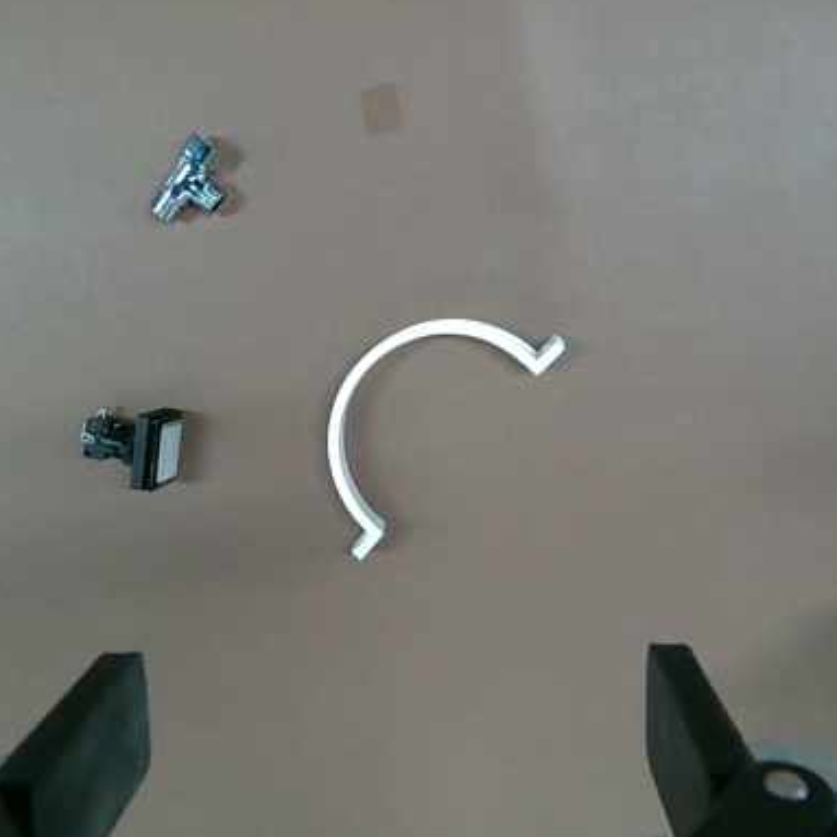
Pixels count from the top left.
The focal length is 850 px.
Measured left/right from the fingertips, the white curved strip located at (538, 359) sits 64 millimeters right.
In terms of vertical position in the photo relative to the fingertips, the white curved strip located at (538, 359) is further up.
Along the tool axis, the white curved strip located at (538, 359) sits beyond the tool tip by 389 millimeters.
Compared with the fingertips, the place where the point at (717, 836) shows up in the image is lower.
